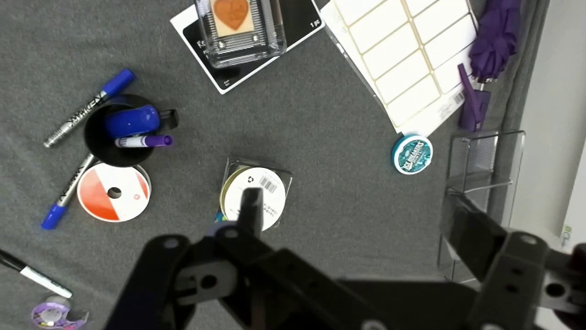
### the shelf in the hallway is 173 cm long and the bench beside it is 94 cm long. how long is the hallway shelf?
the hallway shelf is 173 cm long.

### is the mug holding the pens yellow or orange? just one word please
black

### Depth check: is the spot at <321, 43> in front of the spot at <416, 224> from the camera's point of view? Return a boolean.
true

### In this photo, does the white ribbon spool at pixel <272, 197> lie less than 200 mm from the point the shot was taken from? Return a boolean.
false

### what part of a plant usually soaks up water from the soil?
the roots

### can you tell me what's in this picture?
a gripper is above a dark grey cloth scattered with markers, a mug, round spools, a sheet of blank labels, a small teal tin, a clear plastic tray and something purple that looks like a folded umbrella.

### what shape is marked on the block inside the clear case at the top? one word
heart

